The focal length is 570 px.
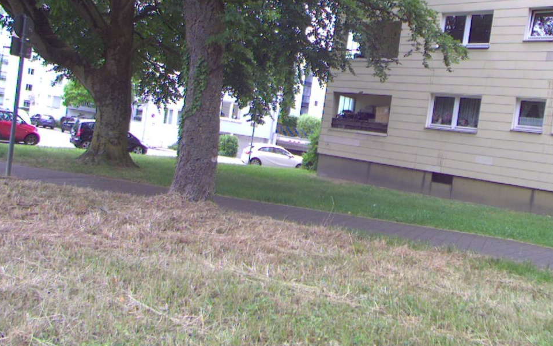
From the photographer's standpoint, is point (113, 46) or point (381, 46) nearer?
point (381, 46)

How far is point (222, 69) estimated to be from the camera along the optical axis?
8085 mm

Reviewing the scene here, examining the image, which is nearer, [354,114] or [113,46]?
[113,46]

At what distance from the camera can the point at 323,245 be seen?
6.68 m

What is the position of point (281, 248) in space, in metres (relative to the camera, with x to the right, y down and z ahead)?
(0.07, 0.78, 6.18)

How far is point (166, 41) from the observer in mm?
17870

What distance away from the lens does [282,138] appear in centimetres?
4896

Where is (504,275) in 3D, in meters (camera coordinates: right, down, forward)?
(2.63, 1.13, 6.36)

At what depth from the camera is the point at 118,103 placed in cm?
1597

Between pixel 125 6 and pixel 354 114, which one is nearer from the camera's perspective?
pixel 125 6

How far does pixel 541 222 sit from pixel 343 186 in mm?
6723

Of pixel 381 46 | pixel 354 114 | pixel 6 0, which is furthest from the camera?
pixel 354 114

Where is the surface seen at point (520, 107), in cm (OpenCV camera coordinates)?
(750, -193, 1680)

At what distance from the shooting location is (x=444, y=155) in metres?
18.4

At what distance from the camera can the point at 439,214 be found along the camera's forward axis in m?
12.9

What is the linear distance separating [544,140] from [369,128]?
669cm

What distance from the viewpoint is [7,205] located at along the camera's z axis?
7.45m

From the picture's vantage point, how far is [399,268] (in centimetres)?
596

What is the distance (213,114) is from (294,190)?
7860 millimetres

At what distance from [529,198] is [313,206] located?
7.91 m

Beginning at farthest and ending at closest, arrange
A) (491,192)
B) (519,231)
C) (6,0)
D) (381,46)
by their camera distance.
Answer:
1. (491,192)
2. (6,0)
3. (381,46)
4. (519,231)

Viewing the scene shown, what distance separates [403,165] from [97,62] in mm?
10866

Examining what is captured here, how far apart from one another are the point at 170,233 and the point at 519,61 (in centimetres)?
1380
